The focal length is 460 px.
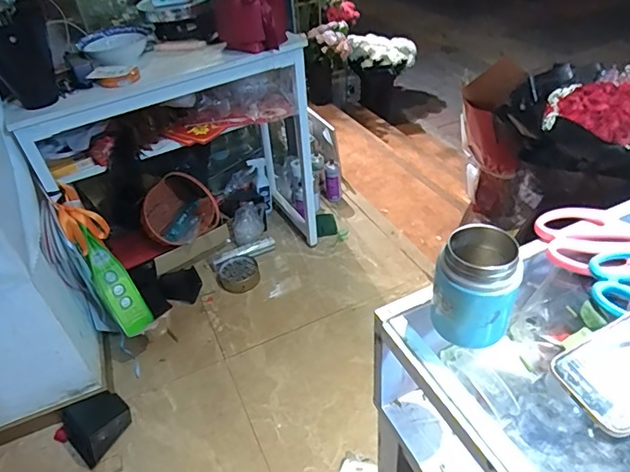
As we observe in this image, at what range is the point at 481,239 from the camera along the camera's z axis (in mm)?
431

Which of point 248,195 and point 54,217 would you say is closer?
point 54,217

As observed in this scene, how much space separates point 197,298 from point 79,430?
0.517m

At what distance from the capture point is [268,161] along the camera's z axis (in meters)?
1.737

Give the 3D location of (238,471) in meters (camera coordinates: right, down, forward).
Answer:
(-0.187, 0.578, 1.118)

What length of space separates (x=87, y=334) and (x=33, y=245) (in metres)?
0.338

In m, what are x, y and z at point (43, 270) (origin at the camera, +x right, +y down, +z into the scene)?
(-0.683, 0.087, 1.115)

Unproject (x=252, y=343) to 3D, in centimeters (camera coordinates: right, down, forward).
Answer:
(-19.1, 32.9, 139.7)

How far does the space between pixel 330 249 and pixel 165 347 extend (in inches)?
26.00

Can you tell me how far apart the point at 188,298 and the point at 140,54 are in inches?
31.37

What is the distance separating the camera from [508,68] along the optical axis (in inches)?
50.59

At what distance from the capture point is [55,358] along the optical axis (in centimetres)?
114.1

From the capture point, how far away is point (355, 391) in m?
1.272

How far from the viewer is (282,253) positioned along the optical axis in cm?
168.3

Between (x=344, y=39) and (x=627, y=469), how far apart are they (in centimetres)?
261.9

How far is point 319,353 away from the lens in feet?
4.479

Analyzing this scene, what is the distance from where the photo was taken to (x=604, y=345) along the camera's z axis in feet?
1.387

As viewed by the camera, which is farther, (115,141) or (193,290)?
(193,290)

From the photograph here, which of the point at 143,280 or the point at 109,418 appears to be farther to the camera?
the point at 143,280

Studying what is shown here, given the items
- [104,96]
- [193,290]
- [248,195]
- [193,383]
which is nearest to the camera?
[104,96]

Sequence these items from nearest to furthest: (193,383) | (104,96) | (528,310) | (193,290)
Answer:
(528,310), (104,96), (193,383), (193,290)

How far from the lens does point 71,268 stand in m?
1.189

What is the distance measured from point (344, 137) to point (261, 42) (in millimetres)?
1433
